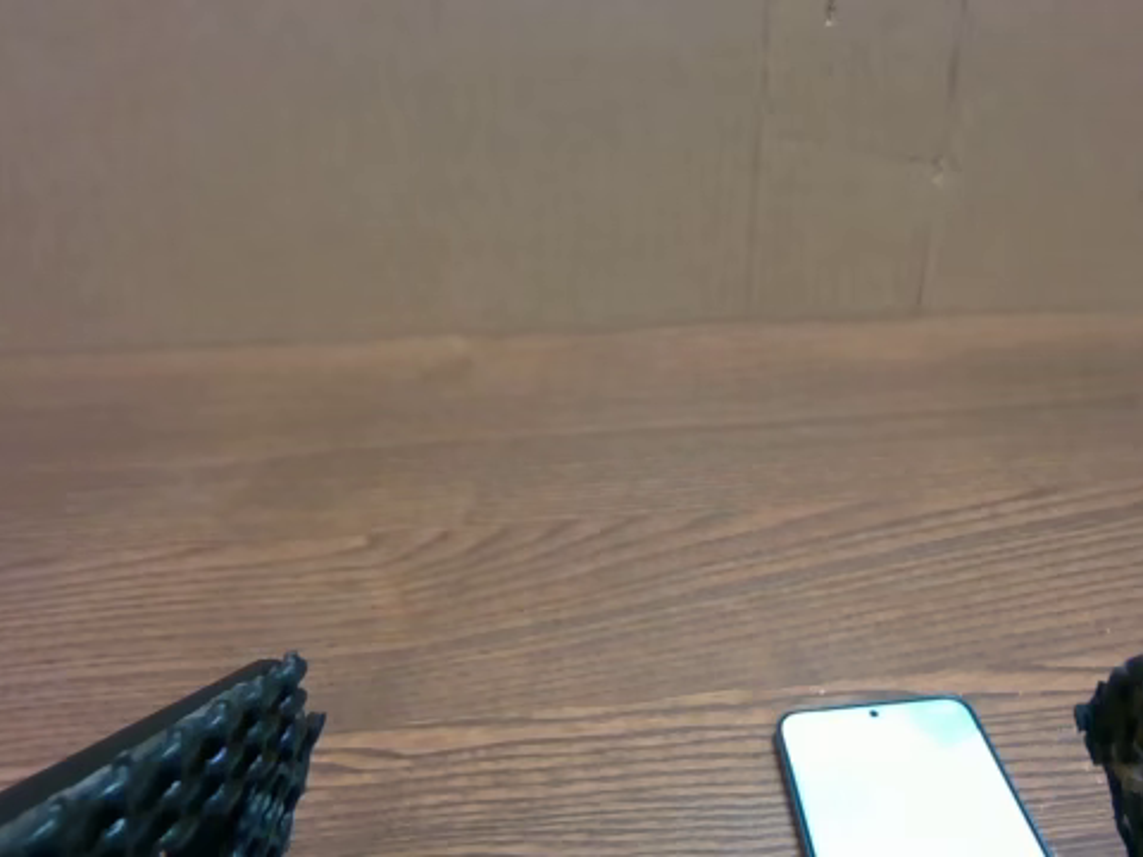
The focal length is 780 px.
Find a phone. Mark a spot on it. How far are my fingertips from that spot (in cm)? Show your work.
Where the fingertips would meet: at (669, 704), depth ≈ 9.5 cm
Phone: at (901, 789), depth ≈ 26.8 cm
Forward = object depth - fingertip depth = 26.8 - 9.5 = 17.3 cm
Right of the fingertips ≈ 7.9 cm
Down from the fingertips ≈ 9.1 cm
Straight-line distance = √(forward² + right² + down²) = √(17.3² + 7.9² + 9.1²) = 21.1 cm
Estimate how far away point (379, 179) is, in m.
0.544
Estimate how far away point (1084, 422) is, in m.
0.493
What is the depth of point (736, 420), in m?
0.491
